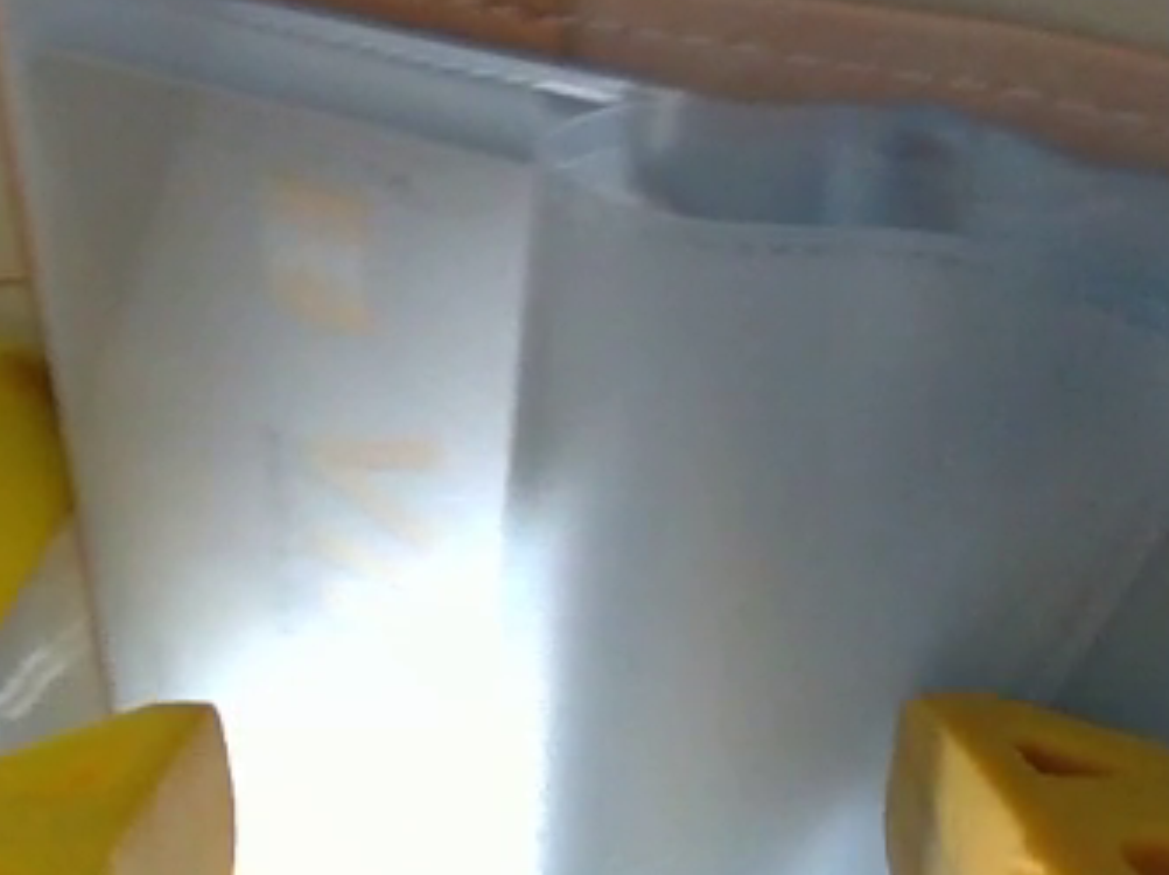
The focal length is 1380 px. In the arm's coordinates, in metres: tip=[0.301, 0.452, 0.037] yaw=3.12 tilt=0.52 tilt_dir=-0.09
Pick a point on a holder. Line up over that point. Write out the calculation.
Holder: pixel (831, 61)
Going straight down, the gripper lands at: (637, 665)
Offset right in the image ≈ 0.010 m
Offset up in the image ≈ 0.047 m
Image right, in the arm's axes = (cos(yaw), sin(yaw)) = (cos(3.12), sin(3.12)) = (-1.000, 0.022)
Image up, in the arm's axes = (-sin(yaw), cos(yaw)) = (-0.022, -1.000)
Move = offset right × image right + offset up × image up = 0.010 × (-1.000, 0.022) + 0.047 × (-0.022, -1.000) = (-0.011, -0.047) m
Target = tip + move = (0.301, 0.452) + (-0.011, -0.047) = (0.290, 0.405) m
Distance to move = √((-0.011)² + (-0.047)²) = 0.048 m
Lined up already (within 0.02 m)? 0.048 ≥ 0.02, so no
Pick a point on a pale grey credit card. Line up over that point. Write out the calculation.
Pale grey credit card: pixel (446, 778)
Going straight down, the gripper lands at: (637, 665)
Offset right in the image ≈ -0.021 m
Offset up in the image ≈ -0.025 m
Image right, in the arm's axes = (cos(yaw), sin(yaw)) = (cos(3.12), sin(3.12)) = (-1.000, 0.022)
Image up, in the arm's axes = (-sin(yaw), cos(yaw)) = (-0.022, -1.000)
Move = offset right × image right + offset up × image up = -0.021 × (-1.000, 0.022) + (-0.025) × (-0.022, -1.000) = (0.022, 0.025) m
Target = tip + move = (0.301, 0.452) + (0.022, 0.025) = (0.323, 0.477) m
Distance to move = √(0.022² + 0.025²) = 0.033 m
Lined up already (within 0.02 m)? 0.033 ≥ 0.02, so no
